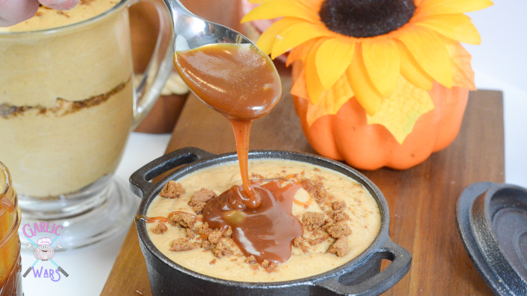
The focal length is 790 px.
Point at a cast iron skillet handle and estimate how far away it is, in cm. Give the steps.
Position in the image: (164, 167)
Endpoints: (130, 185), (200, 149)
Apparent size = √((200 - 130)² + (185 - 149)²) = 79 px
Actual size ≈ 4.0 cm
Distance = focal length × actual size / apparent size = 790 × 4.0 / 79 = 40.0 cm
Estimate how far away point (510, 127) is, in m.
0.570
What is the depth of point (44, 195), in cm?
41.9
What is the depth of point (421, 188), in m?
0.460
